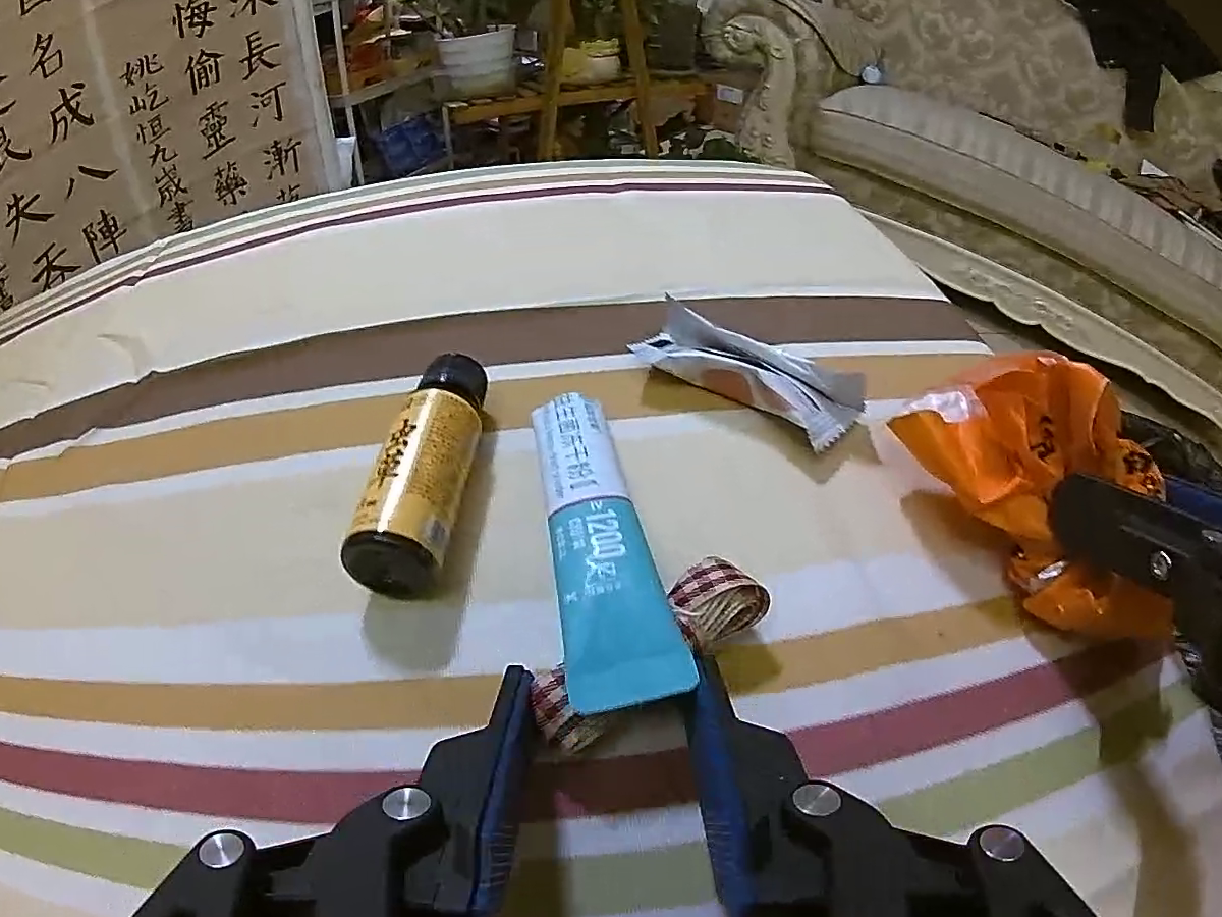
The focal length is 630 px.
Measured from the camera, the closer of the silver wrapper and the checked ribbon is the checked ribbon.
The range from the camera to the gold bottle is 138 mm.
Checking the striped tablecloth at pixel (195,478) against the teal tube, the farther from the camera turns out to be the striped tablecloth.
